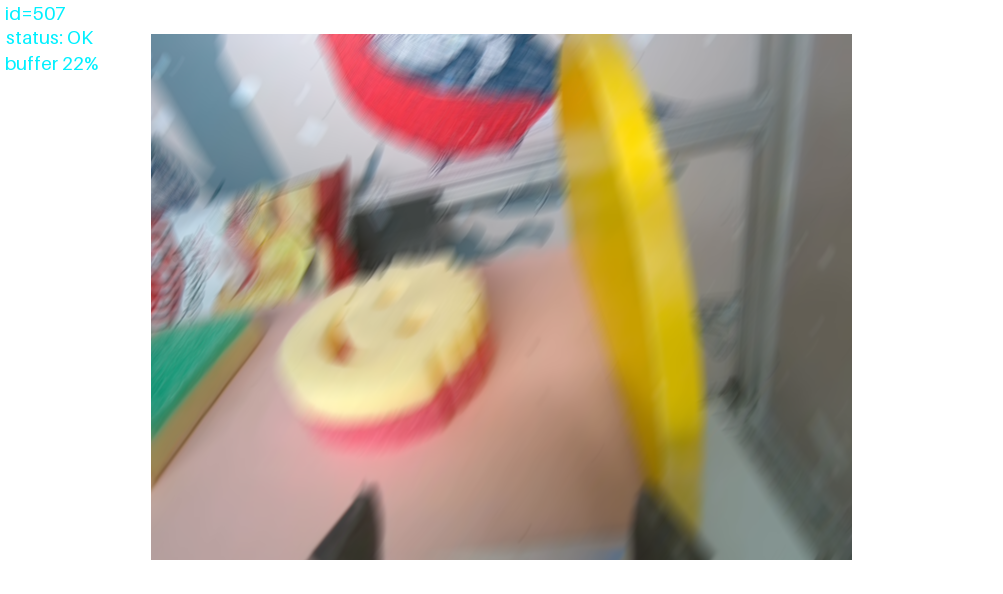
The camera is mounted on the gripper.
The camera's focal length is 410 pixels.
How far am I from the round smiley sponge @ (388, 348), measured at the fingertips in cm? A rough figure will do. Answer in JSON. {"estimate_cm": 11}
